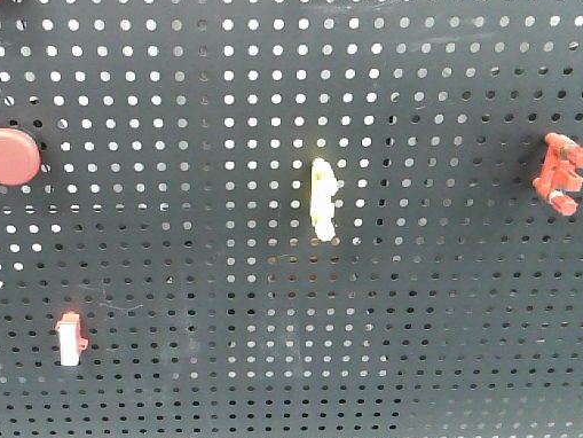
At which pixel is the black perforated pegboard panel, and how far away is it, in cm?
(141, 204), 40.4 cm
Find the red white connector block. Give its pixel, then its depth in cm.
(72, 342), 43.7 cm
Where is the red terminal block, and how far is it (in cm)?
(560, 176), 37.2 cm
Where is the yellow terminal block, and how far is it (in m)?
(322, 208), 0.367 m
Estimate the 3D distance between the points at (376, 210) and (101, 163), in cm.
19.9
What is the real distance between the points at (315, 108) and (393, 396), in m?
0.268
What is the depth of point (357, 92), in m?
0.372
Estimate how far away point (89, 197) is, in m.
0.398
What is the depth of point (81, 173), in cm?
39.1
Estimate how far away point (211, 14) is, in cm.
34.9
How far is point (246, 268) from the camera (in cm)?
43.3
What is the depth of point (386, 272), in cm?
43.4
